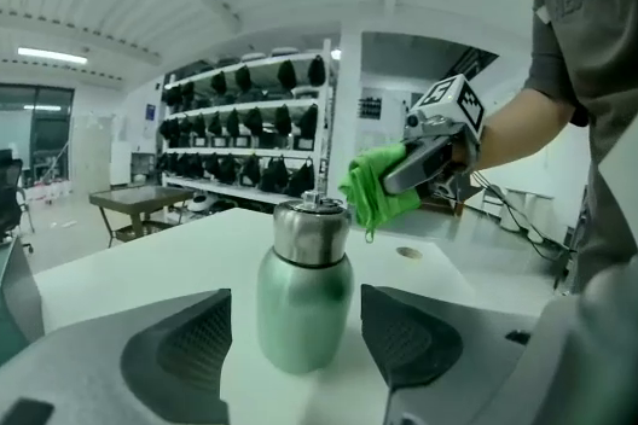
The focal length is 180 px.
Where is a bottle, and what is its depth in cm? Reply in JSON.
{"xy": [306, 273], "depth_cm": 11.3}
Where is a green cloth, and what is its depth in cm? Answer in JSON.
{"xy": [376, 209], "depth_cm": 19.3}
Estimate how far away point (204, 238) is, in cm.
35.6
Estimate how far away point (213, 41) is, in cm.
208.0
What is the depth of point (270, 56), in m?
1.574
